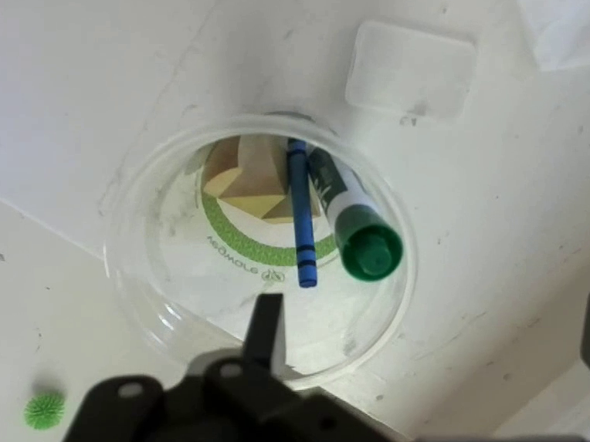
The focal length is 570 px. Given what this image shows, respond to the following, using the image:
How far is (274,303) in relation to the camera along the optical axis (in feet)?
0.481

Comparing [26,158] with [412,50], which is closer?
[412,50]

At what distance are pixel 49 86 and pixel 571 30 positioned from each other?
0.236 metres

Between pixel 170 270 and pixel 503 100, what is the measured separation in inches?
7.46

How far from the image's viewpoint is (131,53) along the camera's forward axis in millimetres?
262

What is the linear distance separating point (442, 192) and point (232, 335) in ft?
0.464

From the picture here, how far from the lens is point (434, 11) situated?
246mm

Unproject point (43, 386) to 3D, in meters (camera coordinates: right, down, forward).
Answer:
(-0.269, 0.178, 0.621)

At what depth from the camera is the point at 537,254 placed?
0.972 feet

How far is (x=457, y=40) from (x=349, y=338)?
16.7cm

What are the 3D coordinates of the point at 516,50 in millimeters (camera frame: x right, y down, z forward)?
(99, -77, 251)

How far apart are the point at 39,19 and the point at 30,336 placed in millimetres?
428

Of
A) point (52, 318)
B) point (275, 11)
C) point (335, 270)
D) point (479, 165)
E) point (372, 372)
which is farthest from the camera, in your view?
point (52, 318)

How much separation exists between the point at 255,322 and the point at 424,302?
0.639ft

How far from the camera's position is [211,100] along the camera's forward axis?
268 millimetres

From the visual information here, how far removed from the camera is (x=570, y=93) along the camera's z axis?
25.8 cm

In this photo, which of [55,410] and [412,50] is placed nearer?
[412,50]

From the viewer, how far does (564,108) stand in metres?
0.261

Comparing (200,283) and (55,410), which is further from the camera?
(55,410)

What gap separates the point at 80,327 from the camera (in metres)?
0.586

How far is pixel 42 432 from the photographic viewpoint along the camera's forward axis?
2.137ft

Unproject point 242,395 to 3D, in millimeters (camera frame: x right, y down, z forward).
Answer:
(-10, 33, 106)

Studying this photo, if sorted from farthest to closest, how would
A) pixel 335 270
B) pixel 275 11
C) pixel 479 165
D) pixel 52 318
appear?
pixel 52 318
pixel 335 270
pixel 479 165
pixel 275 11
